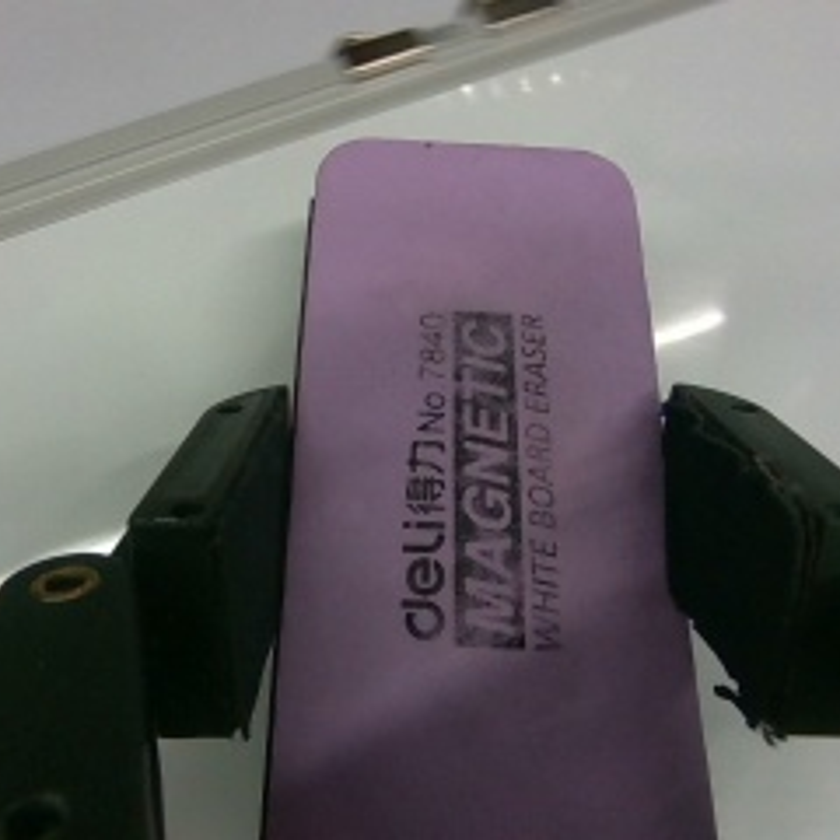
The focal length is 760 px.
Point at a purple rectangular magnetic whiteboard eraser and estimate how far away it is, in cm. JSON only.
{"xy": [484, 708], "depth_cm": 7.8}
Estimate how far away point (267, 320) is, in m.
0.143
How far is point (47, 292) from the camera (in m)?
0.146
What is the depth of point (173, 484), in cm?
7.6
